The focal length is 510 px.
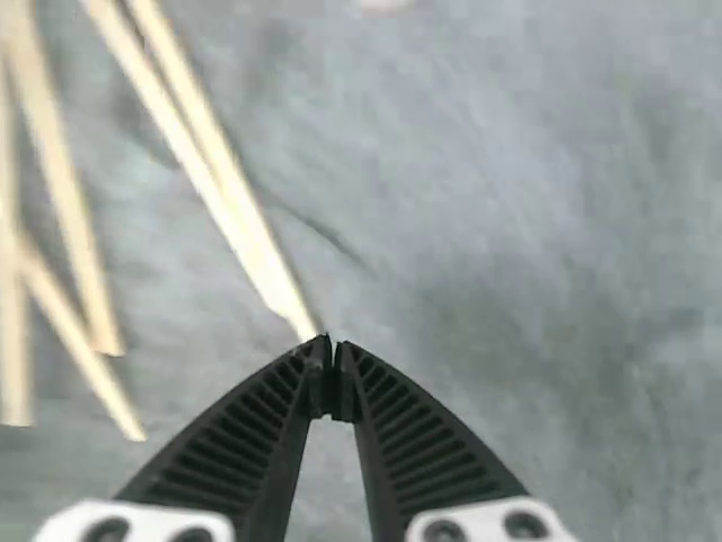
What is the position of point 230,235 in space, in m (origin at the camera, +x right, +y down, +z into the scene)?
(-0.049, -0.013, 0.176)

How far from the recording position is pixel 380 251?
0.184 meters

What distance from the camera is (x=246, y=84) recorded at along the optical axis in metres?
0.179

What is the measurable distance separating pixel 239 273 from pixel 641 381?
0.500ft

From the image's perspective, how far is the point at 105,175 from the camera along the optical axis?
178 mm

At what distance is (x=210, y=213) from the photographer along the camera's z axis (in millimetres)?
179

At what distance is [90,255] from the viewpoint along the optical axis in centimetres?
18.0

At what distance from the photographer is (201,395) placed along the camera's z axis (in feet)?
0.604

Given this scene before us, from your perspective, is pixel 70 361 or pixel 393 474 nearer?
pixel 393 474

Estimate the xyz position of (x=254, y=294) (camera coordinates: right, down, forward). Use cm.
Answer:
(-4.2, 0.8, 18.2)

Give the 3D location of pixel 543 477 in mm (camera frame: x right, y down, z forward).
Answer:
(64, 76, 190)

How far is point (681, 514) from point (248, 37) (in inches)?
9.32

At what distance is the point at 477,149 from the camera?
0.602 ft

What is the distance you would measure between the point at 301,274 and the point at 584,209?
10.6 centimetres

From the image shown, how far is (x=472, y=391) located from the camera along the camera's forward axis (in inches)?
7.36

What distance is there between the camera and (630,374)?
0.189 meters

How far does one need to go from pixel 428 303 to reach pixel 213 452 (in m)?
0.109

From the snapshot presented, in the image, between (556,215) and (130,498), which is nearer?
(130,498)

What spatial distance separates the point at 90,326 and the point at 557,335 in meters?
0.168

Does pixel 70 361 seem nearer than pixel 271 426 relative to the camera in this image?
No

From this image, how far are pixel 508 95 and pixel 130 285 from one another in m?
0.151
